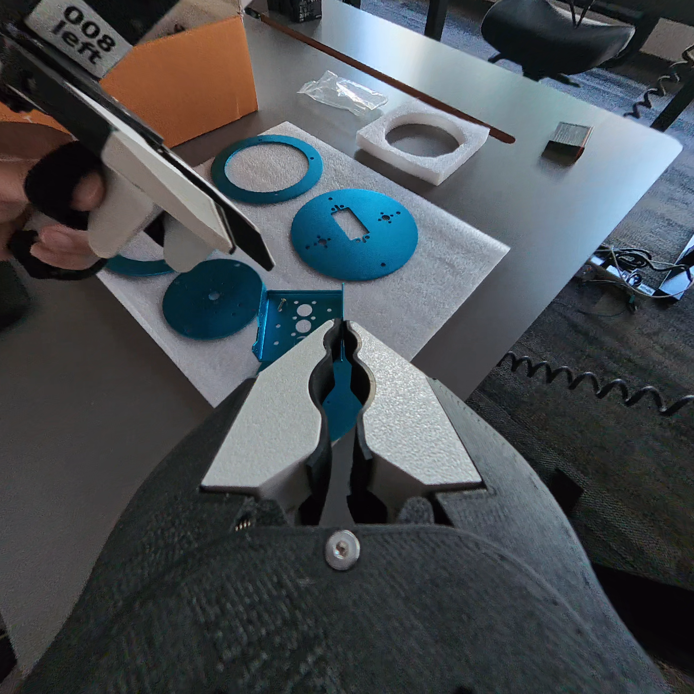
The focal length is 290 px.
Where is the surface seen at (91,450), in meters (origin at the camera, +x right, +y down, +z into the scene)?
(-0.164, 0.066, 0.187)

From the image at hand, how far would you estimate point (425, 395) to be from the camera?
88mm

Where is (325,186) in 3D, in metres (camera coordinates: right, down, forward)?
(-0.022, -0.169, 0.307)

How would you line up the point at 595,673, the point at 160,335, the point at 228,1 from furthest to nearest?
the point at 228,1 → the point at 160,335 → the point at 595,673

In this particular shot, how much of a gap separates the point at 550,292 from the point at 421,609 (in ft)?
0.928

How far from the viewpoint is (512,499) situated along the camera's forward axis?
62 mm

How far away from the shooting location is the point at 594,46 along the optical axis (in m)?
1.060

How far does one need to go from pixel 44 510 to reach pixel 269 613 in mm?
218

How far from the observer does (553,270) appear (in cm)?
26.7

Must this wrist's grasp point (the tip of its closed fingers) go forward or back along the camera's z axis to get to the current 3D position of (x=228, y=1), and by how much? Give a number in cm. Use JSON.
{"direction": "forward", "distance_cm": 15.8}

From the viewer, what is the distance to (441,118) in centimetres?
36.0

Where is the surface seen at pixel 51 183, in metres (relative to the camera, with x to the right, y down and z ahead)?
(-0.135, -0.075, 0.133)

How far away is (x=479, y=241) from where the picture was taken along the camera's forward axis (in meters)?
0.275

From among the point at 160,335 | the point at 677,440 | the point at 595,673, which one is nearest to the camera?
the point at 595,673

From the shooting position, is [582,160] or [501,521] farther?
[582,160]

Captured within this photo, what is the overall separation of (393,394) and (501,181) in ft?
1.137

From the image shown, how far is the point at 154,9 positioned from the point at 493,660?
0.296 meters

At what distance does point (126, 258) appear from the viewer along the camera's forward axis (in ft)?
0.829

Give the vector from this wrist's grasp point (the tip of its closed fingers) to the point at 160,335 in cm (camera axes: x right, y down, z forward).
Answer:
(-14.0, 0.4, 6.9)

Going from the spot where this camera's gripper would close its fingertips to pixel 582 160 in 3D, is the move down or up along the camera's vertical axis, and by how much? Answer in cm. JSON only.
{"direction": "up", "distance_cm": 20.9}

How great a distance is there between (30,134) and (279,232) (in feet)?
0.522

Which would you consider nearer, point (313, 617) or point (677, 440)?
point (313, 617)

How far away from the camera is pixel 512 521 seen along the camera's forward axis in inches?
2.27

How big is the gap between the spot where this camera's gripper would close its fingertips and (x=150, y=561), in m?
0.118

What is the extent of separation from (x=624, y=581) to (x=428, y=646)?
65.9cm

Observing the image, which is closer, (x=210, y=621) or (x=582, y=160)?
(x=210, y=621)

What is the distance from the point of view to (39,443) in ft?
0.617
